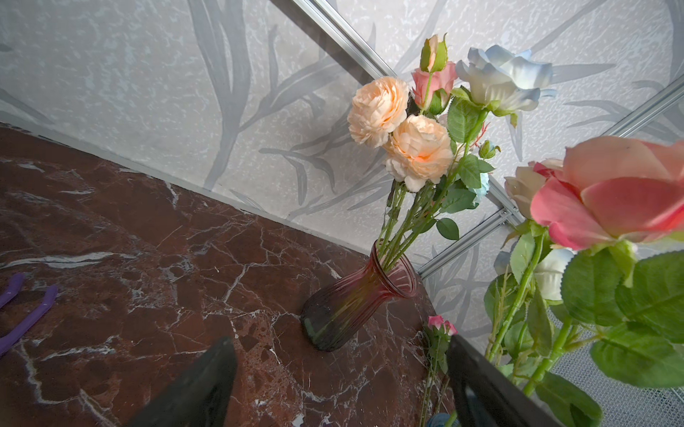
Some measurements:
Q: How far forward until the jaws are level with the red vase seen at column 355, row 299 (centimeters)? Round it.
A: 23 centimeters
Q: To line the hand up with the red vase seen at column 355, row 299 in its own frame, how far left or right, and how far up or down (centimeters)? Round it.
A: right: 3 centimeters / down: 21 centimeters
